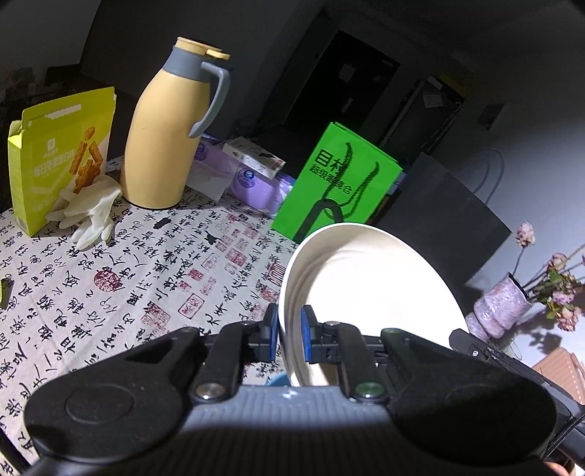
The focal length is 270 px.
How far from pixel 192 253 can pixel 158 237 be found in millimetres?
68

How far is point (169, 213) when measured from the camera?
50.3cm

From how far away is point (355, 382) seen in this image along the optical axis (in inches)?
2.47

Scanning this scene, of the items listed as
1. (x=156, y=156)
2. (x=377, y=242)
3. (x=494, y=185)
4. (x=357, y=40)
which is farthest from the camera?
(x=357, y=40)

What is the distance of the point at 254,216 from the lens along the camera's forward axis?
2.134 feet

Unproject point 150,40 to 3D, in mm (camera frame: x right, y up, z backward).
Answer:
(-1632, 2341, -2185)

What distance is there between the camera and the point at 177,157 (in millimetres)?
445

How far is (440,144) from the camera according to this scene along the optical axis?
266.8 centimetres

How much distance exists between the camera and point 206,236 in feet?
1.682

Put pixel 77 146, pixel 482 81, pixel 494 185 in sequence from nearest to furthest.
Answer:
pixel 77 146, pixel 494 185, pixel 482 81

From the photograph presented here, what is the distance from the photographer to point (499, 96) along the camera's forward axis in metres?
1.652

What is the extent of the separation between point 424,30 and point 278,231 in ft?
12.987

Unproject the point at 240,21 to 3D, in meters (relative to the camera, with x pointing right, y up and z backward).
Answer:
(-0.508, 2.237, -2.039)

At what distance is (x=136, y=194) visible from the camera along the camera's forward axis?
0.456 meters

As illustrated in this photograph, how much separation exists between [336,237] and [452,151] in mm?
2799

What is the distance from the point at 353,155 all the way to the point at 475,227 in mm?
315

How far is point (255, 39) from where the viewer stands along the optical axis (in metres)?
2.152

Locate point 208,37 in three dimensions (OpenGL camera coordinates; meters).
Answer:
(-0.865, 2.153, -2.163)

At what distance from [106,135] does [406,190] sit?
617mm

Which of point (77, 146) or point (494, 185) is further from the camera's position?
point (494, 185)

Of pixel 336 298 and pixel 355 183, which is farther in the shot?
pixel 355 183

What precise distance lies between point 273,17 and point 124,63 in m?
1.910

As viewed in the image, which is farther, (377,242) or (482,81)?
(482,81)
